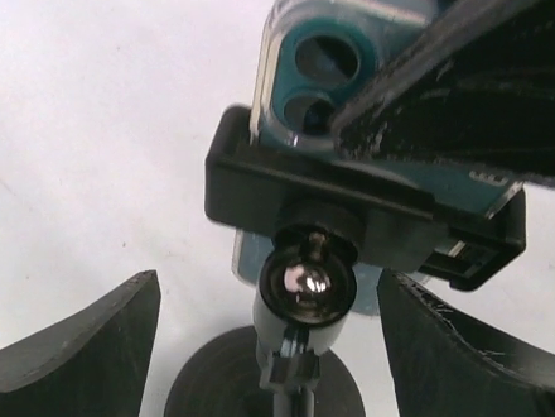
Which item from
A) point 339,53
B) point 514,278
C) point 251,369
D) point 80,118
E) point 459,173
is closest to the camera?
point 339,53

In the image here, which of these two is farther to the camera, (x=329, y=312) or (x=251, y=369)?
(x=251, y=369)

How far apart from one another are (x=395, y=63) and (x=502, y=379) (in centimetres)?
6.7

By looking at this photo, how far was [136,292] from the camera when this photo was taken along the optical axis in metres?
0.136

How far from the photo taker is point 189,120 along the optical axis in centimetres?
40.3

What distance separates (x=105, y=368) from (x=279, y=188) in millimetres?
63

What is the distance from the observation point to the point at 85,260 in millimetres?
319

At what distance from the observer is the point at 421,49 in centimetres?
10.1

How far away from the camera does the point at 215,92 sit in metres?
0.425

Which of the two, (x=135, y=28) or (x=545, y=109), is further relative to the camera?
(x=135, y=28)

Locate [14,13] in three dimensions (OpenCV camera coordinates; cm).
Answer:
(-25.2, -18.4, 47.2)

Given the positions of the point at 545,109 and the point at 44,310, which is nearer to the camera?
the point at 545,109

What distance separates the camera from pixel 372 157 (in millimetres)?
117

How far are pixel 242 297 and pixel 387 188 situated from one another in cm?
19.4

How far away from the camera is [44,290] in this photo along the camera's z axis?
304mm

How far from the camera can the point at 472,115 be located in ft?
0.339

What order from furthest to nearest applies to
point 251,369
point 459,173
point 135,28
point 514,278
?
1. point 135,28
2. point 514,278
3. point 251,369
4. point 459,173

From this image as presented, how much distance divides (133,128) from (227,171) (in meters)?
0.281

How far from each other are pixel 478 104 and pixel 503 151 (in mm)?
12

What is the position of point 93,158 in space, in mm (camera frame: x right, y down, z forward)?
(-140, -36, 372)

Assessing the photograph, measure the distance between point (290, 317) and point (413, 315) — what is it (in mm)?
32

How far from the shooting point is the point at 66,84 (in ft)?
1.371

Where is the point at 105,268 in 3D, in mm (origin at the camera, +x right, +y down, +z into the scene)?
(-113, 40, 317)
